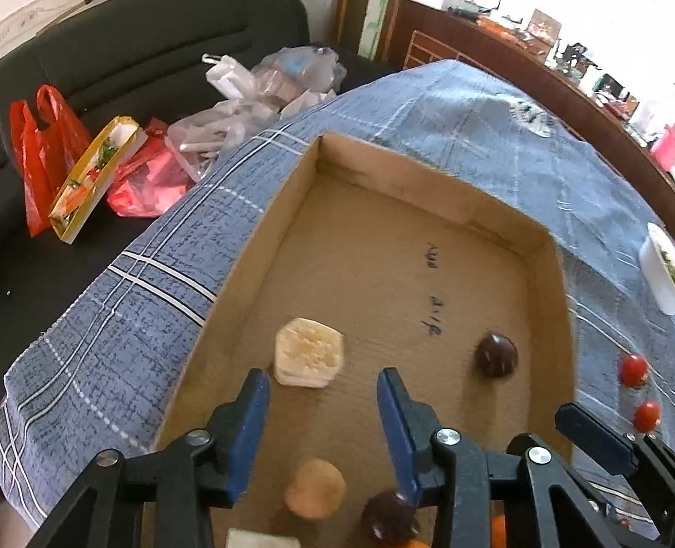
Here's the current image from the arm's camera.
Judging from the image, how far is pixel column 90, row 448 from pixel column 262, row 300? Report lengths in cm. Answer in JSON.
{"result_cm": 12.3}
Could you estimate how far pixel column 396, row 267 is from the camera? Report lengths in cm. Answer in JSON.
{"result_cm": 20.4}
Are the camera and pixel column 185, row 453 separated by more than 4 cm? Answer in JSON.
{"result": true}
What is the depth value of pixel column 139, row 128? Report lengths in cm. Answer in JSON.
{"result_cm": 51.4}
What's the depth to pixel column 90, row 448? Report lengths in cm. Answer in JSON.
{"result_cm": 9.7}
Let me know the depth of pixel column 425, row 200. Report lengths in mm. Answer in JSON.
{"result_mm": 235}
